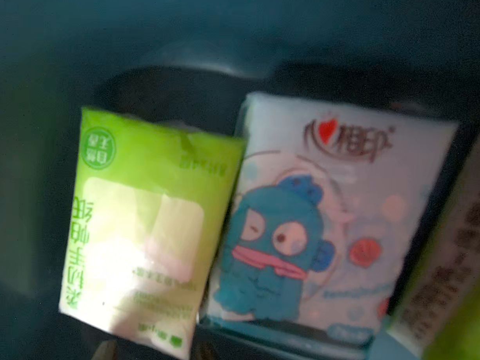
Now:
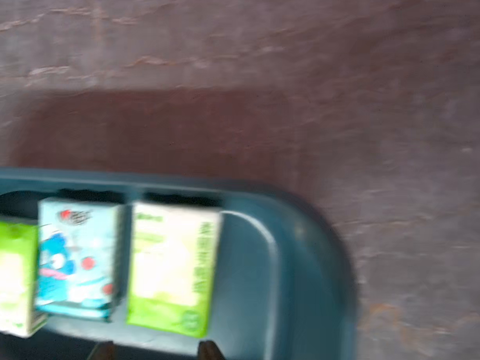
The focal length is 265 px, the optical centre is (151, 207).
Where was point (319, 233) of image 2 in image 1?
out of view
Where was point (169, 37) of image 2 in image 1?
out of view
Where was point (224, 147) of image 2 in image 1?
out of view
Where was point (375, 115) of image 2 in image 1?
out of view
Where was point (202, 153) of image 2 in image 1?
out of view
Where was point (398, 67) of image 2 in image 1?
out of view
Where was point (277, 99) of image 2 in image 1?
out of view
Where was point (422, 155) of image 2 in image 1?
out of view
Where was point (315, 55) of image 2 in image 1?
out of view
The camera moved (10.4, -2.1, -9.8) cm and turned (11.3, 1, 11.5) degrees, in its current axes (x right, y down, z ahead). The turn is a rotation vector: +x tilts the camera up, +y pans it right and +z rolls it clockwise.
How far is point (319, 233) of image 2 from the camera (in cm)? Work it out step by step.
Same point in image 1: out of view, so can't triangulate
Depth ~ 11.4 cm
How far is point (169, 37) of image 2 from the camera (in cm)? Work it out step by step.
Same point in image 1: out of view, so can't triangulate
Depth ~ 18.4 cm
